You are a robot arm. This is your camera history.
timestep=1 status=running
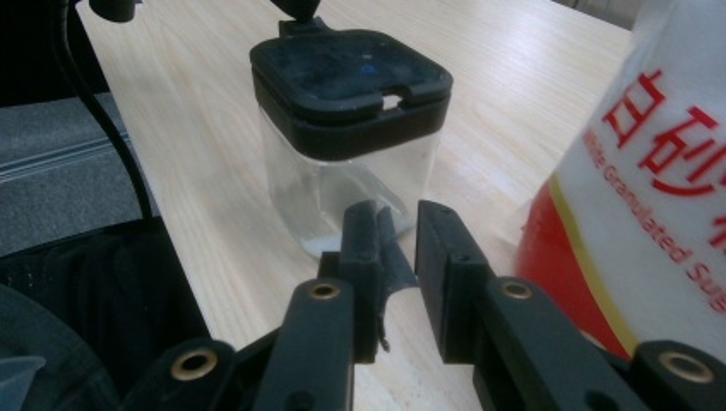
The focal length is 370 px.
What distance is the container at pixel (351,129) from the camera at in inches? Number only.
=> 5.4
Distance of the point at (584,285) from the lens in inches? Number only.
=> 5.1
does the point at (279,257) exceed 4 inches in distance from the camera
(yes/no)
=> yes
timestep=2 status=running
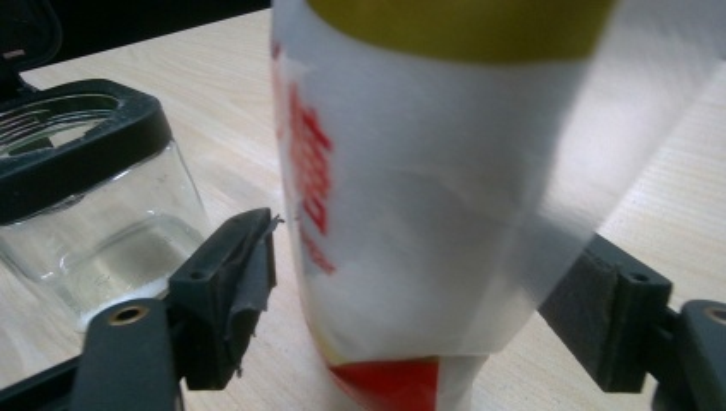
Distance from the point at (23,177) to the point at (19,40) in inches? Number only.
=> 3.7
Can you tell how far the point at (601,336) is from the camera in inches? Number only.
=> 2.8
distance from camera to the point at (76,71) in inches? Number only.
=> 17.3
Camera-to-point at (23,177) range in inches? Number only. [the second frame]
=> 4.6
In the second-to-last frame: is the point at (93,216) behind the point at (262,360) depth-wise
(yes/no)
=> yes
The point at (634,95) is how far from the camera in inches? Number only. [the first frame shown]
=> 4.6
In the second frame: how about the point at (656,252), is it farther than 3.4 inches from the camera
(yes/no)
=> yes
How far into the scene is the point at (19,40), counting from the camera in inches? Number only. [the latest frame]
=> 6.6
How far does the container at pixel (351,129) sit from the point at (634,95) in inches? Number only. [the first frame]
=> 3.7
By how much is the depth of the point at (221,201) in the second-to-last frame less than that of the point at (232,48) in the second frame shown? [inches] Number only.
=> 9.7
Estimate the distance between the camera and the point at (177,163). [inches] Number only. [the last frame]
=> 6.3
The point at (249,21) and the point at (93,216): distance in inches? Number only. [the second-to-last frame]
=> 33.4
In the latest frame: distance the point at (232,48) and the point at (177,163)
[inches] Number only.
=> 14.4
